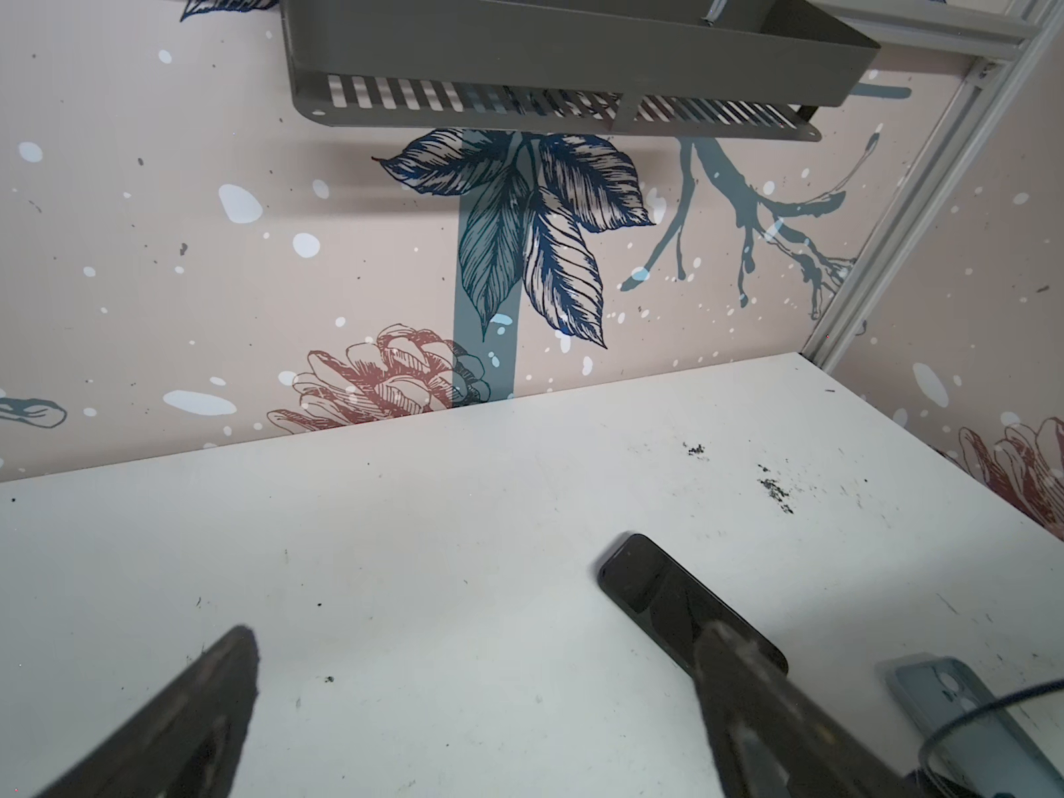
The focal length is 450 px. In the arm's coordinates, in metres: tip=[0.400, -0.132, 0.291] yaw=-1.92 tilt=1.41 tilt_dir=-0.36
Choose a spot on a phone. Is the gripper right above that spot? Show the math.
Phone: at (662, 596)
Going straight down, the gripper lands: below the picture
Error right in the picture ≈ 0.191 m
Error up in the picture ≈ 0.173 m
Picture right, in the arm's axes = (cos(yaw), sin(yaw)) = (cos(-1.92), sin(-1.92)) = (-0.342, -0.940)
Picture up, in the arm's axes = (-sin(yaw), cos(yaw)) = (0.940, -0.342)
Move = error right * picture right + error up * picture up = 0.191 * (-0.342, -0.940) + 0.173 * (0.940, -0.342) = (0.097, -0.239) m
Goal = tip + move = (0.400, -0.132) + (0.097, -0.239) = (0.497, -0.371) m
Length of the move = sqrt(0.097^2 + (-0.239)^2) = 0.258 m
Lined up (within 0.02 m)? 0.258 >= 0.02, so no
